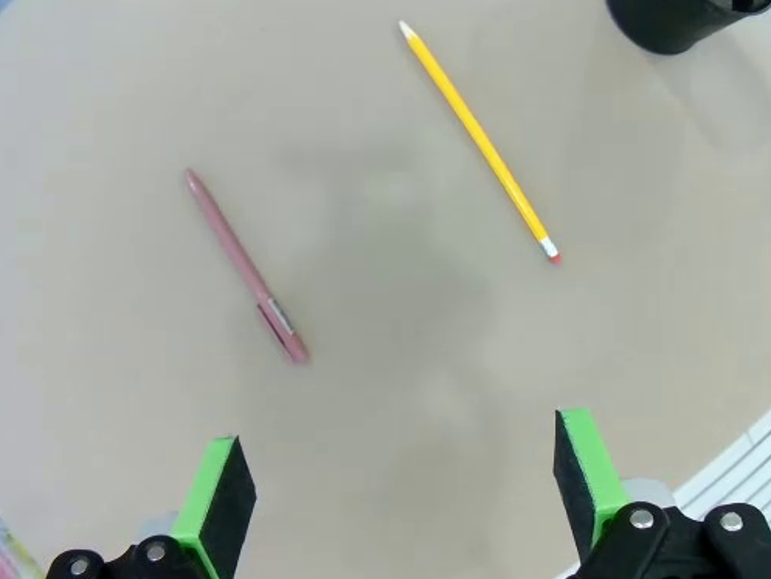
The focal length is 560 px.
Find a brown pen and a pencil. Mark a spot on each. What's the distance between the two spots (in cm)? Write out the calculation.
Brown pen: at (247, 270), depth ≈ 35.1 cm
Pencil: at (481, 143), depth ≈ 34.4 cm
Offset in the image plane ≈ 16.9 cm
Depth offset = 35.1 - 34.4 = 0.7 cm
Total distance = √(offset in the image plane² + depth offset²) = √(16.9² + 0.7²) = 16.9 cm
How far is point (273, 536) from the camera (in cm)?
37.4
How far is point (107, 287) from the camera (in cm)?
35.2
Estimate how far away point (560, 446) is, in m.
0.129
